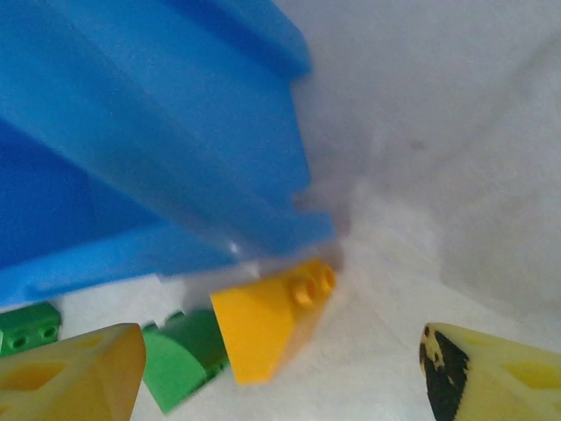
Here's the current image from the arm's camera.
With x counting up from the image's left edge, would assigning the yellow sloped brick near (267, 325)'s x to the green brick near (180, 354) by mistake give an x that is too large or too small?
too large

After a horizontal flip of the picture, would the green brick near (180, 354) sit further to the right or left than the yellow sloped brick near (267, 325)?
right

